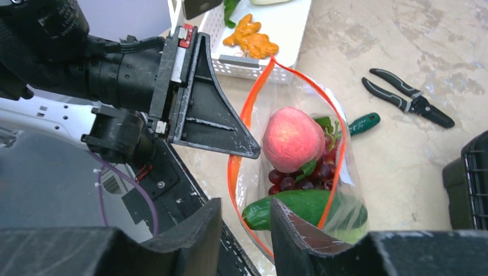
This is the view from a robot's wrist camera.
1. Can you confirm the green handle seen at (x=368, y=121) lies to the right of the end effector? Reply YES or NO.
YES
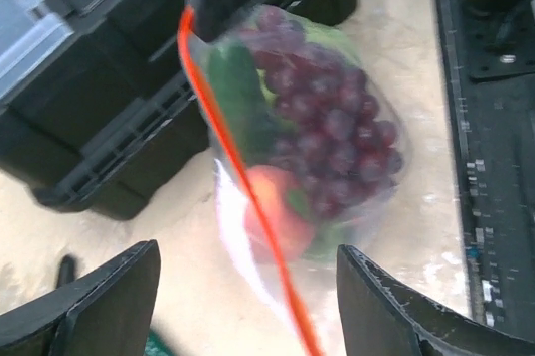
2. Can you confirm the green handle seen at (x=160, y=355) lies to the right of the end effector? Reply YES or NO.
NO
